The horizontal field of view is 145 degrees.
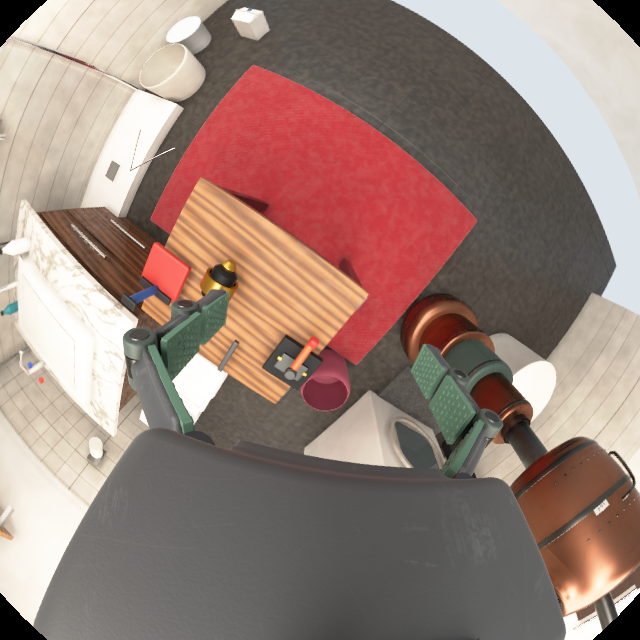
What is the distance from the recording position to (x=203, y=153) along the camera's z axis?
3.959 feet

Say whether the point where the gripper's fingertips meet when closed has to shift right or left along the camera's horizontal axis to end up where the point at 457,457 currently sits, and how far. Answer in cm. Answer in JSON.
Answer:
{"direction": "right", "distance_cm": 4.6}

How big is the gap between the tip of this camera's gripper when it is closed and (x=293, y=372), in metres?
0.548

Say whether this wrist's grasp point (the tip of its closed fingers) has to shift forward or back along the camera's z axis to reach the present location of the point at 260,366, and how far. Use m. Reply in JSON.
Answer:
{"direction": "forward", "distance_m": 0.635}

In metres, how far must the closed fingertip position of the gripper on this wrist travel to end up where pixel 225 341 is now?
0.685

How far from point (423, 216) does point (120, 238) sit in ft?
5.924

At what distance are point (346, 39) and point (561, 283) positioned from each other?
2395mm

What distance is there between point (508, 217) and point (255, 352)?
1.734 meters

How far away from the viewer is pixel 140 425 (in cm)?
174.7

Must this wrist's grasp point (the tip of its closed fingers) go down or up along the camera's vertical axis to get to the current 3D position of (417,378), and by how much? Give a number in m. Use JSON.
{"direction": "down", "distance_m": 0.031}

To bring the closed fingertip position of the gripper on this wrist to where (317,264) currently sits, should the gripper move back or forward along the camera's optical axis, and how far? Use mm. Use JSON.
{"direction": "forward", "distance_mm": 509}

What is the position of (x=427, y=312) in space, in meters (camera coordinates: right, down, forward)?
(0.610, -0.043, 1.350)

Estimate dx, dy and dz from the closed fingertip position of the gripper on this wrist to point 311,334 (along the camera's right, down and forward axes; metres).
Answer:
(-0.029, 0.034, 0.584)

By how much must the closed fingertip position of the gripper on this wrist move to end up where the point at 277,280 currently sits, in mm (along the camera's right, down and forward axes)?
(-123, -121, 530)

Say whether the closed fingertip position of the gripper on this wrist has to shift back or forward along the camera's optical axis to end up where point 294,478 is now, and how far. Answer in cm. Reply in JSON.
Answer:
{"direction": "back", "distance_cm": 13.1}

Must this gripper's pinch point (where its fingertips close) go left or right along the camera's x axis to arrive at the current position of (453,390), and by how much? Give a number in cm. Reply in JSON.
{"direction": "right", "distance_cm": 7.0}

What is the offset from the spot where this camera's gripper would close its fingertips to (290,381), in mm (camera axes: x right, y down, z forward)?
(-98, 185, 614)

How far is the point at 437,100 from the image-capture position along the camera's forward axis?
3.388 ft

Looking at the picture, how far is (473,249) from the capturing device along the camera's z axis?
4.502ft

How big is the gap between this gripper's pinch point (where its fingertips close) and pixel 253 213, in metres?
0.583
